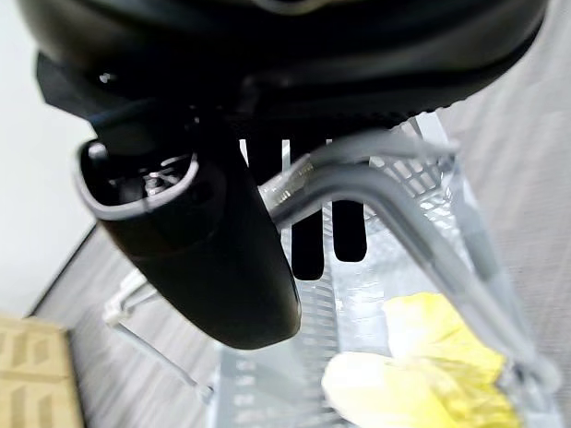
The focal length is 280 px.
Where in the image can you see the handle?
(379, 192)

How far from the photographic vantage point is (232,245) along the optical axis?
61 millimetres

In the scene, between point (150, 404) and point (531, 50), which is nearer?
point (531, 50)

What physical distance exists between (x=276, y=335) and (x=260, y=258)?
2.8 cm

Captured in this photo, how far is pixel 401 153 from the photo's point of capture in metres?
0.121

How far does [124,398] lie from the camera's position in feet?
3.726

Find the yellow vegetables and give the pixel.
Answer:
(426, 362)

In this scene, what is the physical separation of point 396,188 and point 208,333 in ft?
0.277

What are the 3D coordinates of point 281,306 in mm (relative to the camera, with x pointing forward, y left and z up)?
(77, 1, -26)

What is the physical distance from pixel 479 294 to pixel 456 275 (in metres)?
0.026

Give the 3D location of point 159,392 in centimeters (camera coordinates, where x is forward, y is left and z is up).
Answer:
(101.7, 47.5, -67.1)

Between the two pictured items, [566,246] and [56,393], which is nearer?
[566,246]

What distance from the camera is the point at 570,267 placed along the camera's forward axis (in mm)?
502

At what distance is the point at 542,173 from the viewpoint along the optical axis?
613mm

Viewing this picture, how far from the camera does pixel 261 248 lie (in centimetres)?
6.7

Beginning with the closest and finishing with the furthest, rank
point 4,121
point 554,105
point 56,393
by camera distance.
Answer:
point 554,105 < point 56,393 < point 4,121

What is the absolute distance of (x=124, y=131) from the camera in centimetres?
5.3

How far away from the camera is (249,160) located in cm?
10.7

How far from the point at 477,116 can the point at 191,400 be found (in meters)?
1.250
